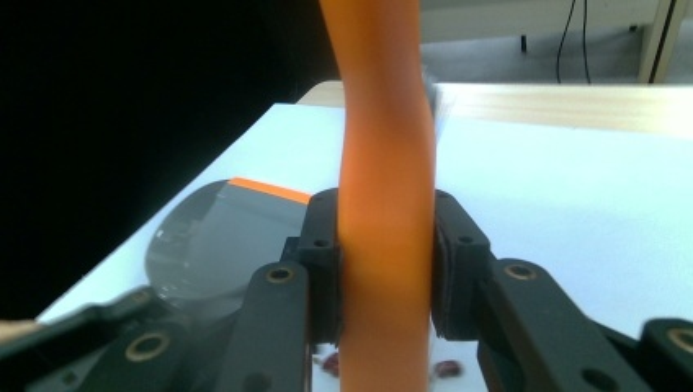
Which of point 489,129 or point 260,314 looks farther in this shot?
point 489,129

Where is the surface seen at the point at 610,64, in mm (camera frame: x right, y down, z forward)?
(1000, -495, 1331)

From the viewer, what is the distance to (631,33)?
140.8 cm

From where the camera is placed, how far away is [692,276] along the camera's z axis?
0.200 m

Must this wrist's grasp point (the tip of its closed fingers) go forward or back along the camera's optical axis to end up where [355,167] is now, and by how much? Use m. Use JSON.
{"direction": "back", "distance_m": 0.027}

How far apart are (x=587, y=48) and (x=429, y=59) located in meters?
0.720

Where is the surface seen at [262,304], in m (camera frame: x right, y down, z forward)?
(-0.015, 0.019, 0.063)

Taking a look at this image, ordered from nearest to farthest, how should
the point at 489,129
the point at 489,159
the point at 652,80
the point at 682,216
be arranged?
the point at 682,216
the point at 489,159
the point at 489,129
the point at 652,80

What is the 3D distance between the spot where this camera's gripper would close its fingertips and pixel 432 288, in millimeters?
32

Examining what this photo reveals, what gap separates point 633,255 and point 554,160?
0.320ft

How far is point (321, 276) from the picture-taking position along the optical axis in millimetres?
78

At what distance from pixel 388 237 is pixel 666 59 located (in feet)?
4.974

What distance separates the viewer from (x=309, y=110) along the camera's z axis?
0.494 meters

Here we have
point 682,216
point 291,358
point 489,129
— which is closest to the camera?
point 291,358

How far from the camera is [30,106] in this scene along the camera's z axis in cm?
55.8

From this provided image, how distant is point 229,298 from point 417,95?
0.870 ft

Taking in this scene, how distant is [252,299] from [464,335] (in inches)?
1.96

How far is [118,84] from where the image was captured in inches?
26.10

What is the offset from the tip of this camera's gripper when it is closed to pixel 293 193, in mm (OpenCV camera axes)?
(-63, -8, 256)

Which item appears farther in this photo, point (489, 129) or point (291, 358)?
point (489, 129)

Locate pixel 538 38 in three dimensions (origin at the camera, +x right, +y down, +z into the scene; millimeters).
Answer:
(915, -746, 1675)

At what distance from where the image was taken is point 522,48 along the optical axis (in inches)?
65.67

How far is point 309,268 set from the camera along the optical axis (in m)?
0.077

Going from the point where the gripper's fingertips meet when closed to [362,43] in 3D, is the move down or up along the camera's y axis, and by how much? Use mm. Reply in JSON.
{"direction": "up", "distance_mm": 40}

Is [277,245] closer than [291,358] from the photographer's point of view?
No

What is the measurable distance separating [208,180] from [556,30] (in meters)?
1.299

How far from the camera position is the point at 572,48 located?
1471 mm
